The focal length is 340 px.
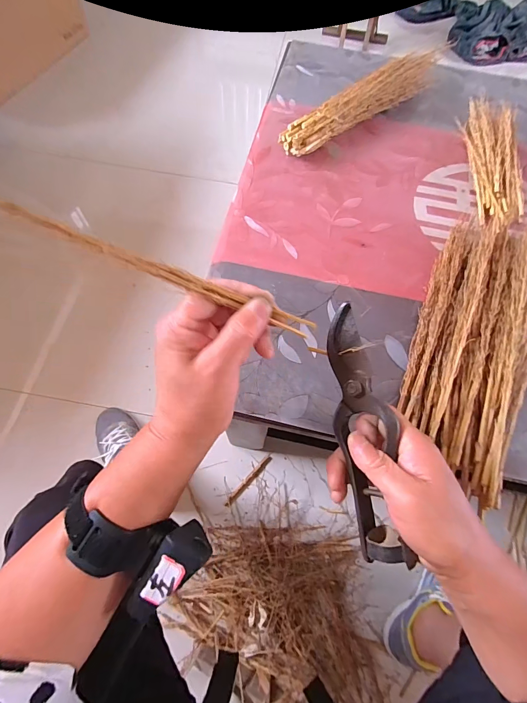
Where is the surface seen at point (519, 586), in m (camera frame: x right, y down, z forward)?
(0.164, 0.150, 0.218)

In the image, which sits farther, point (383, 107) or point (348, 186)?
point (383, 107)

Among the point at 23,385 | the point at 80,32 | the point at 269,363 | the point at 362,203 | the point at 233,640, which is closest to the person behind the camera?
the point at 269,363

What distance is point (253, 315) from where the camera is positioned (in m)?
0.220

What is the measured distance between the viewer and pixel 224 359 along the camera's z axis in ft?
0.707

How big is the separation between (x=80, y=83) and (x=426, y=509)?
1.834 m

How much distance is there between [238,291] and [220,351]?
0.042 meters

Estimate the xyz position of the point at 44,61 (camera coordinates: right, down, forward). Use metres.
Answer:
(-0.805, -1.068, 1.253)

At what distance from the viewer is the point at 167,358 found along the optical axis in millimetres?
220

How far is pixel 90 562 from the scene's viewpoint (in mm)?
226

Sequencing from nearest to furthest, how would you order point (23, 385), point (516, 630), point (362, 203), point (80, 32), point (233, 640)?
point (516, 630) → point (362, 203) → point (233, 640) → point (80, 32) → point (23, 385)

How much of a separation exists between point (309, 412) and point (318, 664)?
0.579 m

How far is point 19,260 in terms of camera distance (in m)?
1.487

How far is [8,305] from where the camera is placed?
1479mm

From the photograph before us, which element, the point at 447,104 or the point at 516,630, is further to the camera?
the point at 447,104

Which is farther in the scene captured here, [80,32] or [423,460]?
[80,32]

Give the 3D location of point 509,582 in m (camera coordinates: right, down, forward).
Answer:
(0.156, 0.146, 0.215)

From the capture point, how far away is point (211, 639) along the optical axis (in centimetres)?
62.0

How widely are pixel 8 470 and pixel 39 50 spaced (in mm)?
1759

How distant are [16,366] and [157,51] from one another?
152.6cm

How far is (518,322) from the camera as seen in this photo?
0.356 m

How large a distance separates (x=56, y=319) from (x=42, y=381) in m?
0.327

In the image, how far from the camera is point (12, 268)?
1455 mm
